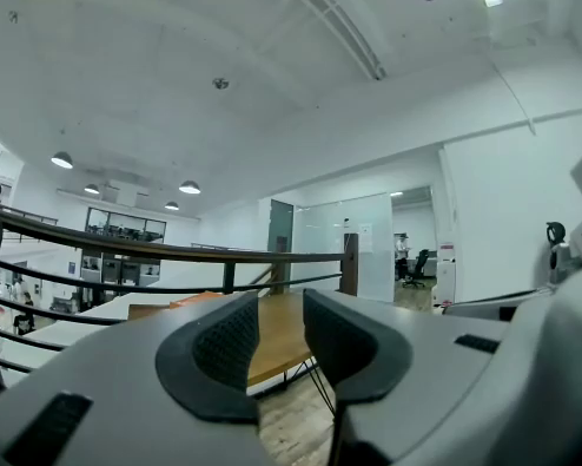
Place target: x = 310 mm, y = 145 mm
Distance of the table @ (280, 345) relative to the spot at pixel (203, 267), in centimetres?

213

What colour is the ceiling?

The ceiling is white.

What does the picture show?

A wide-angle view of a bright office-like space with white walls, a curved railing, hanging lamps and a wooden tabletop, with dark gripper fingers in the foreground.

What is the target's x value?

310 mm

